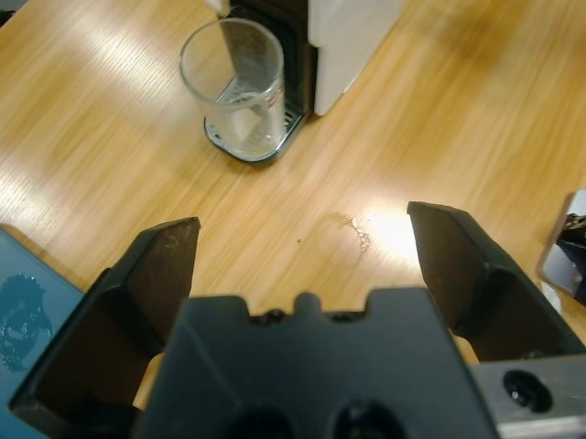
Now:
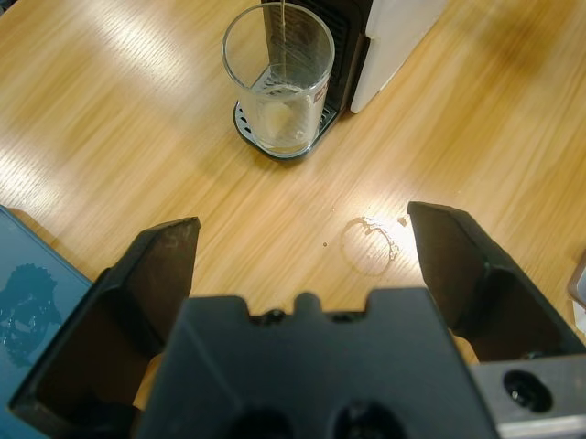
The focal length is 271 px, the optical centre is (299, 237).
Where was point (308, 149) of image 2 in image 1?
[276, 151]
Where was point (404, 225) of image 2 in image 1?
[373, 218]
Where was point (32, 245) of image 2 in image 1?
[21, 257]
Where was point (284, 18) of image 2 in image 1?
[239, 33]
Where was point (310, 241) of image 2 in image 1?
[285, 238]
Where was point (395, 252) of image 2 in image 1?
[366, 244]
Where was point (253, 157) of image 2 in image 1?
[226, 162]
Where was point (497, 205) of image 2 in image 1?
[462, 193]
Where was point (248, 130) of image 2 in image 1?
[218, 137]
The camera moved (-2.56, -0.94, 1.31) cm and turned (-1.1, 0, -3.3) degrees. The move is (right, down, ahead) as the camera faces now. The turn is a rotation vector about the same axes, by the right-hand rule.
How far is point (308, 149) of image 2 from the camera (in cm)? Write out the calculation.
In image 1: (276, 151)
Lens distortion: small
Without the rotation = (276, 151) rotated by (1.1, 0, 3.3) degrees = (281, 144)
Disparity in x = 281 - 308 = -27 px
Pixels from centre = 281 - 299 = -18 px
Depth = (focal length · move right - pixels from centre · move ahead) / disparity = (271 · (-2.56) - (-18) · 1.31) / (-27) = (-693.76 - (-23.58)) / (-27) = -670.18 / (-27) = 24.8 cm
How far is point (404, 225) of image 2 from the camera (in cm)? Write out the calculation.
In image 1: (373, 218)
Lens distortion: small
Without the rotation = (373, 218) rotated by (1.1, 0, 3.3) degrees = (374, 217)
Disparity in x = 374 - 404 = -30 px
Pixels from centre = 374 - 299 = 75 px
Depth = (focal length · move right - pixels from centre · move ahead) / disparity = (271 · (-2.56) - 75 · 1.31) / (-30) = (-693.76 - 98.25) / (-30) = -792.01 / (-30) = 26.4 cm
